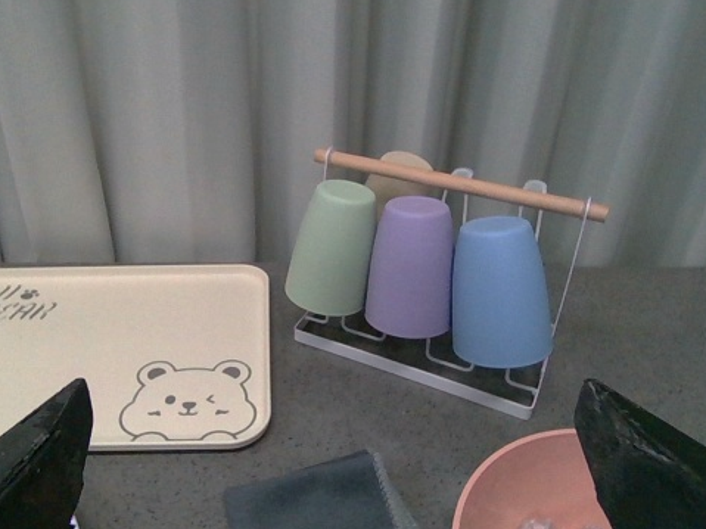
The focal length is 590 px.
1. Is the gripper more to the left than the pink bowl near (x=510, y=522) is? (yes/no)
Yes
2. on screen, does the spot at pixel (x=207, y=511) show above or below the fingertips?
Below
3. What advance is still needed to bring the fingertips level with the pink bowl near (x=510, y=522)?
6.2 in
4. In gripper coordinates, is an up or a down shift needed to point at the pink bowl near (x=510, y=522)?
Down
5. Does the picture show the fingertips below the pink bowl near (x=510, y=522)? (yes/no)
No
